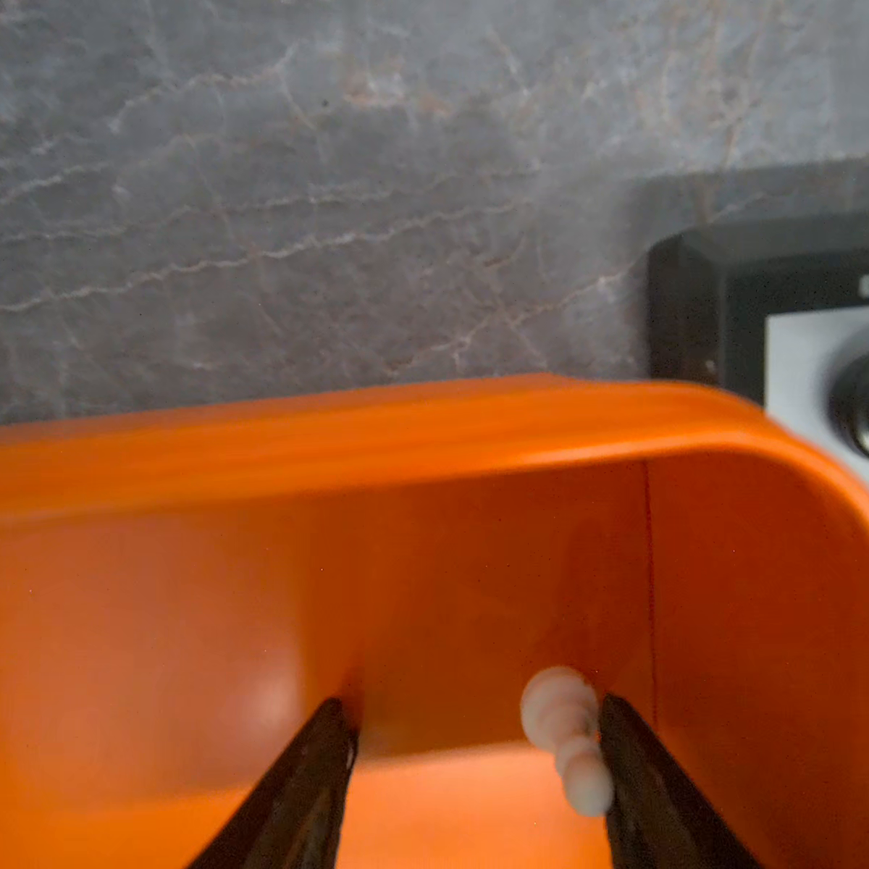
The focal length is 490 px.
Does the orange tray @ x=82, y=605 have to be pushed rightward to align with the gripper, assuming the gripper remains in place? Yes.
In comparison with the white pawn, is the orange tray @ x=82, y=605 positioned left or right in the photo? Left.
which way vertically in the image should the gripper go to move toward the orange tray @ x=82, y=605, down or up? Up.
